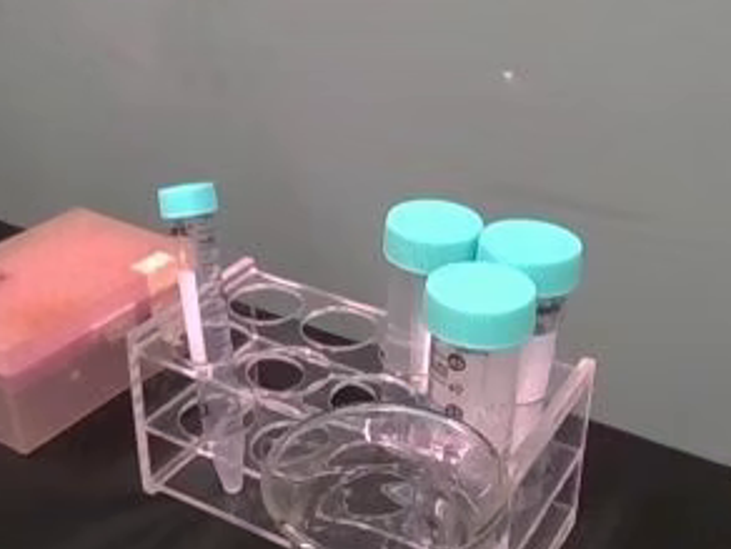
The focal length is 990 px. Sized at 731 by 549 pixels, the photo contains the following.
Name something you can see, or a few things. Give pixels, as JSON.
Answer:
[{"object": "beaker", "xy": [369, 482]}]

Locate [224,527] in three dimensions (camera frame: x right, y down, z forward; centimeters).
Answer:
(-5.5, 9.8, 38.2)

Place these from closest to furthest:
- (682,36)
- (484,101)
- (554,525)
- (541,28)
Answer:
(554,525), (682,36), (541,28), (484,101)

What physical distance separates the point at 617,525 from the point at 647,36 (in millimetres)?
362

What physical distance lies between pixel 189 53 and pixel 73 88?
0.162 meters

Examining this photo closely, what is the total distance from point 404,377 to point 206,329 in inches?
2.99

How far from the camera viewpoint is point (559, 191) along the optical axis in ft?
2.343

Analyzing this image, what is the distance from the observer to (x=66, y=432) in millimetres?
427

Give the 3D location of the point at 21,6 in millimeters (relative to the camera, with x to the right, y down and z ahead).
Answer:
(-332, -258, 924)

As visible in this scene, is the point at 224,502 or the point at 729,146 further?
the point at 729,146

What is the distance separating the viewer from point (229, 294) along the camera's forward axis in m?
0.403

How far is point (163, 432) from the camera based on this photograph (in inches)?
15.15

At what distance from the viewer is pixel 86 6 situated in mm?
877

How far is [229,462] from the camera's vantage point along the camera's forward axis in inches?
14.74

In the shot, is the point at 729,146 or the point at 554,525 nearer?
the point at 554,525

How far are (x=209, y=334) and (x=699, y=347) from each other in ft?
1.487

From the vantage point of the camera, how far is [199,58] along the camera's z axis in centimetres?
83.4

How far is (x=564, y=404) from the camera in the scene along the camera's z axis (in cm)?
33.1
